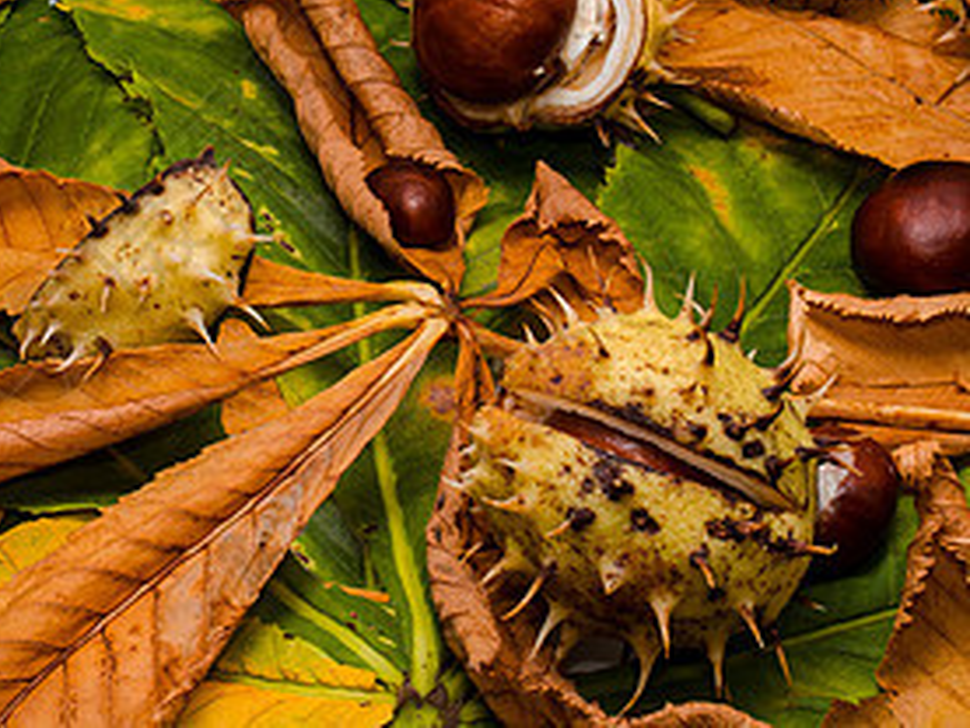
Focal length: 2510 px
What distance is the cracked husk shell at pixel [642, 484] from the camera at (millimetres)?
357mm, roughly.

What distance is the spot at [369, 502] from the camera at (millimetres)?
407mm, roughly.

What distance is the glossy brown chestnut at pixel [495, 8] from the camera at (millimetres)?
418mm, roughly.

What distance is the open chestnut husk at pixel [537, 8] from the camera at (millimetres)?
417mm, roughly.

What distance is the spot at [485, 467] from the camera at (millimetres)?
369mm, roughly.

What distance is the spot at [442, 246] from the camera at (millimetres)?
422mm, roughly.

